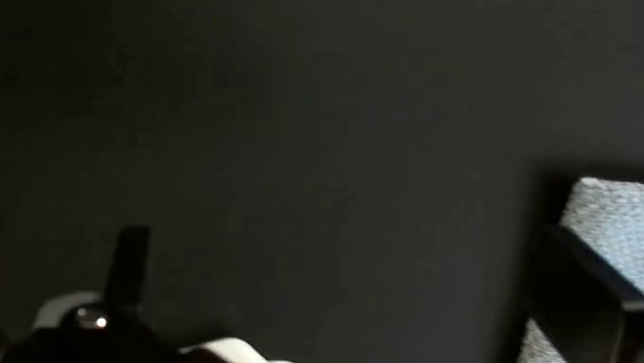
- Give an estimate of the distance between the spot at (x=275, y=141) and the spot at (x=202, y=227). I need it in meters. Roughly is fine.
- 0.04 meters.
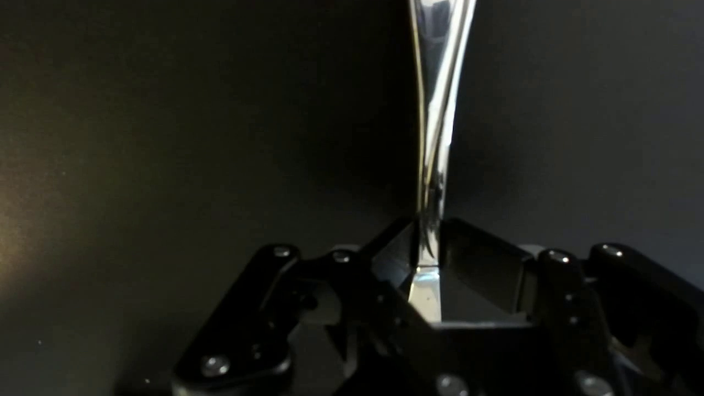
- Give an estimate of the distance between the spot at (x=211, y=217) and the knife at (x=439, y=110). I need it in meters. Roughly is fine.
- 0.11 meters.
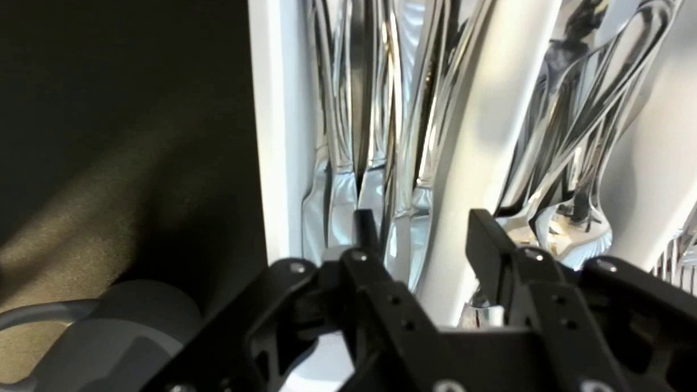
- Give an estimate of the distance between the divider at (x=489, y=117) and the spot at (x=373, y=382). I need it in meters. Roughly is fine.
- 0.12 meters.
